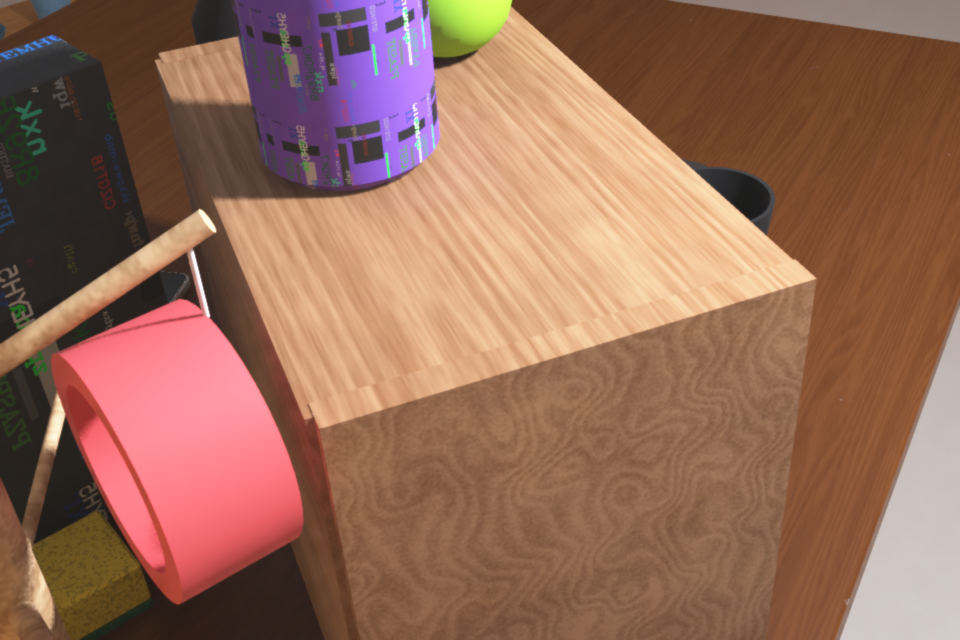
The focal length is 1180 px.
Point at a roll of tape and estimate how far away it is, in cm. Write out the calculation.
Location: (180, 447)
Edges: (121, 324), (242, 567)
Apparent size = √((242 - 121)² + (567 - 324)²) = 271 px
Real size ≈ 9.6 cm
Depth = focal length × real size / apparent size = 1180 × 9.6 / 271 = 41.8 cm
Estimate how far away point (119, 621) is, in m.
0.66
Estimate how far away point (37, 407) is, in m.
0.66
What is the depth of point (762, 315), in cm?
46.8
